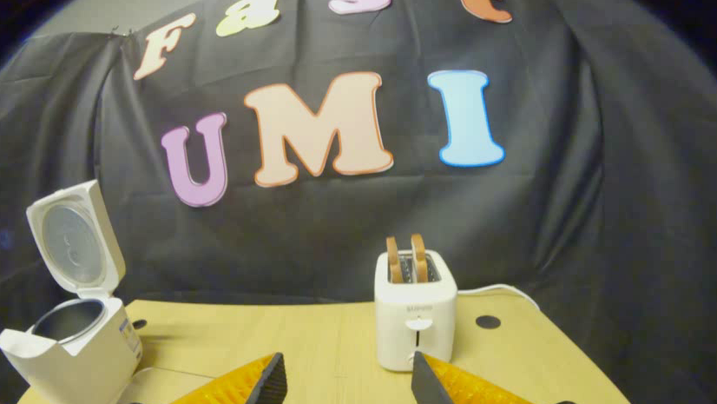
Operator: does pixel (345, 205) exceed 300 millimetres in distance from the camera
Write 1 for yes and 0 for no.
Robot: 1
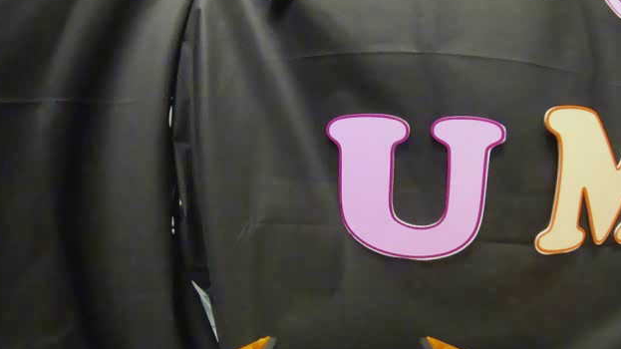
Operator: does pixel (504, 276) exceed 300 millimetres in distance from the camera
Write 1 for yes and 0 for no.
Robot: 1
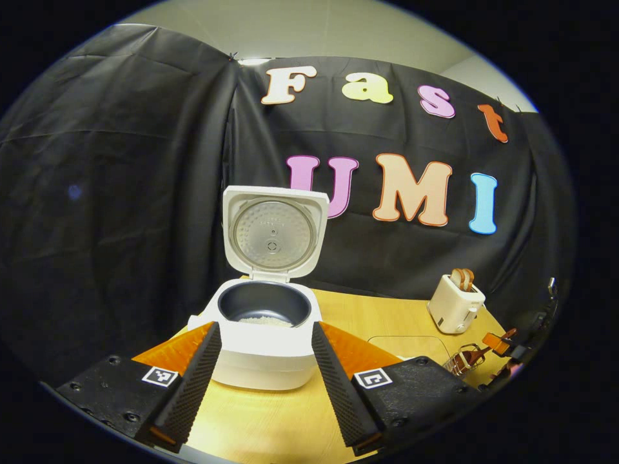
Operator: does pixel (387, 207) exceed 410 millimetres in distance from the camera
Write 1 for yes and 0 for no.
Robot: 1
